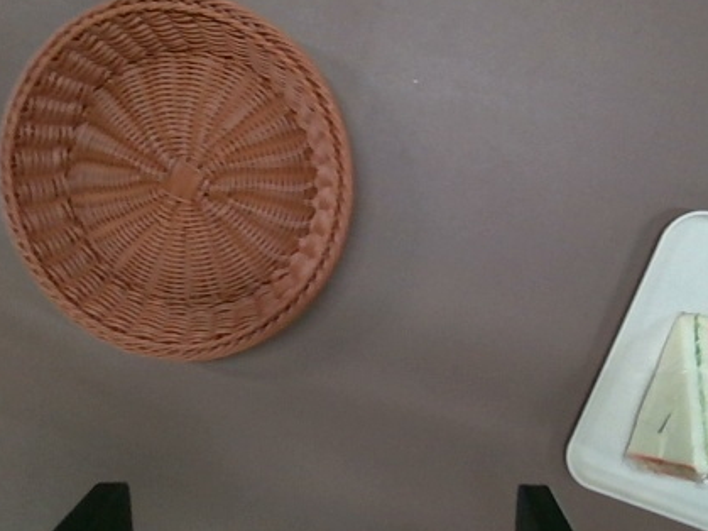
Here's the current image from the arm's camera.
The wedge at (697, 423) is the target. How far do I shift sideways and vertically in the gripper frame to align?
25.7 cm to the right, 10.8 cm down
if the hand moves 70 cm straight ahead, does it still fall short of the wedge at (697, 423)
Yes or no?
No
